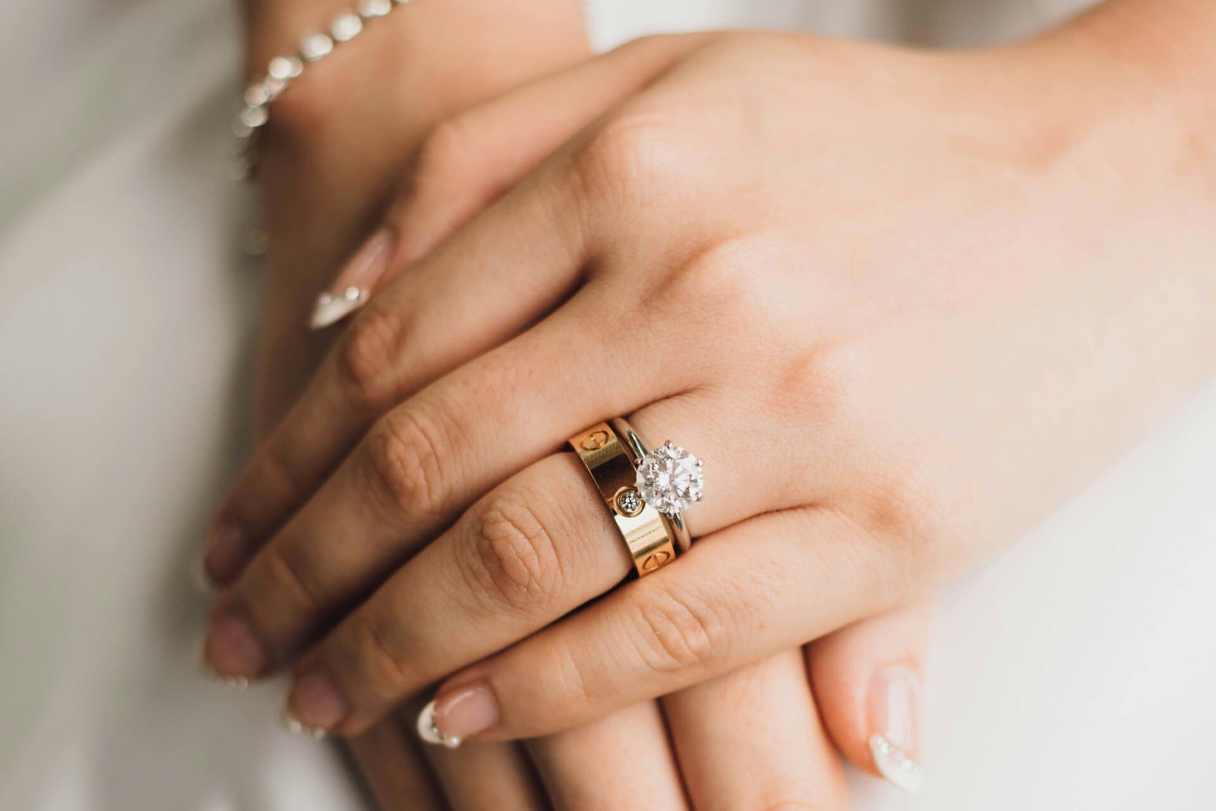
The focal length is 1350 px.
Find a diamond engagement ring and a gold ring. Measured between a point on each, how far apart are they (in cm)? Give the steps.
Diamond engagement ring: at (642, 489), depth ≈ 16.5 cm
Gold ring: at (626, 496), depth ≈ 16.6 cm
Difference in the image plane ≈ 0.2 cm
Depth difference = 16.6 - 16.5 = 0.1 cm
Total distance = √(difference in the image plane² + depth difference²) = √(0.2² + 0.1²) = 0.2 cm
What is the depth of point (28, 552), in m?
0.208
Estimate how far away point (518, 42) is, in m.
0.217
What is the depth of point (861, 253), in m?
0.178
